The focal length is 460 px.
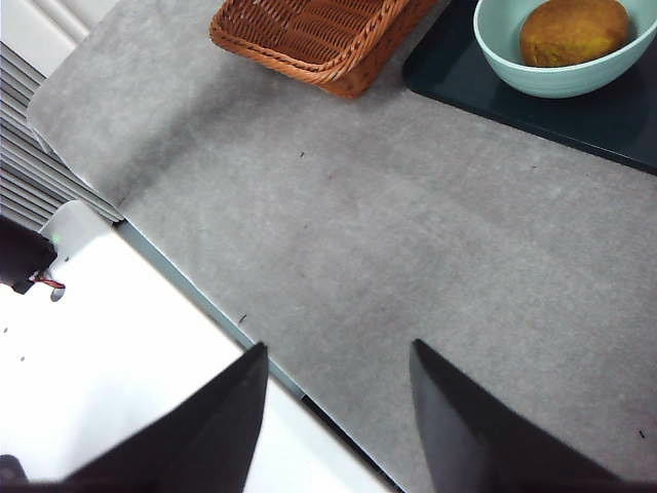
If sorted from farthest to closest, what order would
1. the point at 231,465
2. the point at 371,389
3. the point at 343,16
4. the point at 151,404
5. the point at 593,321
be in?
the point at 343,16 → the point at 151,404 → the point at 371,389 → the point at 593,321 → the point at 231,465

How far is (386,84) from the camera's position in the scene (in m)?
0.420

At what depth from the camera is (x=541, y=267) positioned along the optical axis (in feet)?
0.991

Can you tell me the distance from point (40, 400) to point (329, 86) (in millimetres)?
384

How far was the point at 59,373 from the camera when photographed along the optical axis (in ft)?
1.402

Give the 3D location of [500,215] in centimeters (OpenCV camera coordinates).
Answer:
(11.5, -2.1, 32.7)

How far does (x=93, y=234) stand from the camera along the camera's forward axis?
19.28 inches

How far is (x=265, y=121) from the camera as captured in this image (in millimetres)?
463

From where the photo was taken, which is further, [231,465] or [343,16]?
[343,16]

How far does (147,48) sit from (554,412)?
0.619 meters

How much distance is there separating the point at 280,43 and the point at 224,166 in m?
0.148

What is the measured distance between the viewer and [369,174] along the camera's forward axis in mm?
386

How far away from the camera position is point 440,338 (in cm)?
30.8

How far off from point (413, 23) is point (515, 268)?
9.92 inches

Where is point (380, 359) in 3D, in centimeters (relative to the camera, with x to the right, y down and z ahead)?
(3.0, 7.9, 31.8)

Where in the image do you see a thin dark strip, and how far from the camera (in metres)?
(196, 298), 0.407 metres

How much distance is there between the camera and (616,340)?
0.269 metres

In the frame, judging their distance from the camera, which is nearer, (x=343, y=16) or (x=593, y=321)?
(x=593, y=321)
